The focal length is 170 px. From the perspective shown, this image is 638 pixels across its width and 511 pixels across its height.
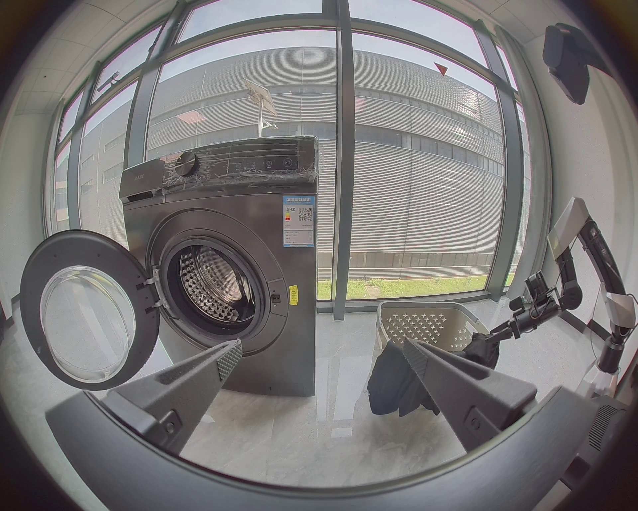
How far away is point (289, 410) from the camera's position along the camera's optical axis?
50.3cm

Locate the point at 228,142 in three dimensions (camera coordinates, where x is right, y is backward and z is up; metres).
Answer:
(-0.201, -0.312, 0.248)

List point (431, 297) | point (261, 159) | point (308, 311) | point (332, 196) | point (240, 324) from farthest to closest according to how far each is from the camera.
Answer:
point (431, 297) > point (332, 196) > point (240, 324) > point (308, 311) > point (261, 159)

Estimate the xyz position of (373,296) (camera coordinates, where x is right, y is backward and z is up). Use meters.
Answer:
(0.388, -1.190, -0.297)

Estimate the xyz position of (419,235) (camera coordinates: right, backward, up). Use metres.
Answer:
(0.675, -1.065, 0.136)

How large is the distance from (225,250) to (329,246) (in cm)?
73.4

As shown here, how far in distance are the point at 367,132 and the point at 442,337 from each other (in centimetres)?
113.4

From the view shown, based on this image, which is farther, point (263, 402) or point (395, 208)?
point (395, 208)

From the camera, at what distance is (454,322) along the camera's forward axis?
1.878 feet

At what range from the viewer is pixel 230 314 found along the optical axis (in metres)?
0.509

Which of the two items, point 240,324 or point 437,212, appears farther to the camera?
point 437,212

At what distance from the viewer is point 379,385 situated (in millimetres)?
415

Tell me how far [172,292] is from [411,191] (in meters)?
1.280

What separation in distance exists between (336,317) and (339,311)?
4.4 cm

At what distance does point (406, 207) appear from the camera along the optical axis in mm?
1004

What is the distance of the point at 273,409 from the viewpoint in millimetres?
503

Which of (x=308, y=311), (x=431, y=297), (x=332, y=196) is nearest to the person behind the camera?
(x=308, y=311)

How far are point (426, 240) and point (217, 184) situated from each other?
47.99 inches

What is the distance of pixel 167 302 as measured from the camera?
428 mm

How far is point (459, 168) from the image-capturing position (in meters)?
0.933

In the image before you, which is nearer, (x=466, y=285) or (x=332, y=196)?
(x=332, y=196)

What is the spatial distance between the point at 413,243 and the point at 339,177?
2.174ft

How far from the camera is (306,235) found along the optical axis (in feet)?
1.222
